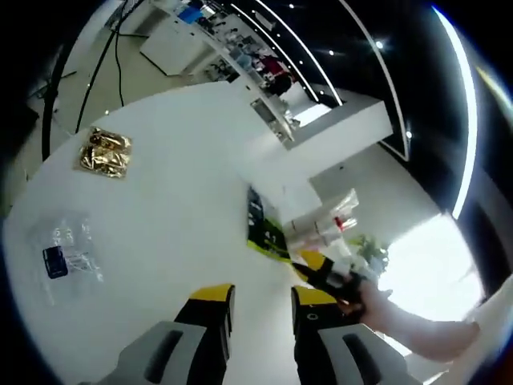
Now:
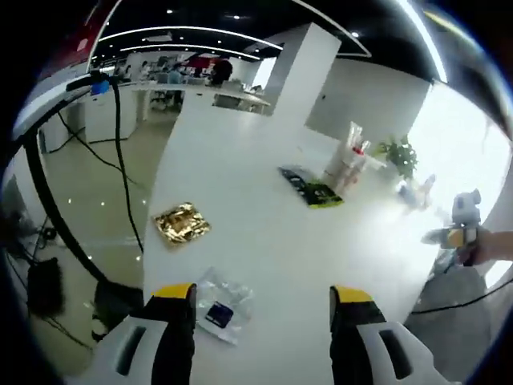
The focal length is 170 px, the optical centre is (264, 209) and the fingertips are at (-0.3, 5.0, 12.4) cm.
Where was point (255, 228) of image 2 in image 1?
[166, 215]
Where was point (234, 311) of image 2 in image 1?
[69, 272]
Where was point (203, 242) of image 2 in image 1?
[106, 184]
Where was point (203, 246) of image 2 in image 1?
[102, 188]
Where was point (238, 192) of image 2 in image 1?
[187, 171]
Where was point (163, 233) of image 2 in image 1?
[86, 146]
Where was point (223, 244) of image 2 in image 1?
[119, 201]
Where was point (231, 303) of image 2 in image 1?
[70, 261]
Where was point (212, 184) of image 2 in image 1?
[169, 146]
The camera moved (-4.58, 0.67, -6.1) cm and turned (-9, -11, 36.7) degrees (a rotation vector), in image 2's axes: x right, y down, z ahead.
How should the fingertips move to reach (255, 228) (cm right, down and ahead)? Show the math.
Match in image 1: (166, 215)
Lens distortion: too large to triangulate
Depth ≈ 23.8 cm
Right of the camera = (x - centre x) · depth / focal length = (255 - 264) · 23.8 / 170 = -1.3 cm
Down from the camera = (y - centre y) · depth / focal length = (228 - 209) · 23.8 / 170 = 2.7 cm
From the fingertips = (right, down, depth) - fingertips = (-1.3, 2.7, 23.8) - (-0.3, 5.0, 12.4) = (-1.0, -2.3, 11.4) cm
Would closing now pinch that exact spot? no
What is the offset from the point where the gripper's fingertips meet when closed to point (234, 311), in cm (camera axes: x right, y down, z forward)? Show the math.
Match in image 1: (69, 272)
Lens distortion: too large to triangulate
Depth ≈ 14.5 cm
Right of the camera ≈ -3.0 cm
Down from the camera ≈ 10.1 cm
From the fingertips = (right, down, depth) - fingertips = (-3.0, 10.1, 14.5) - (-0.3, 5.0, 12.4) = (-2.7, 5.1, 2.1) cm
Would closing now pinch that exact spot? no
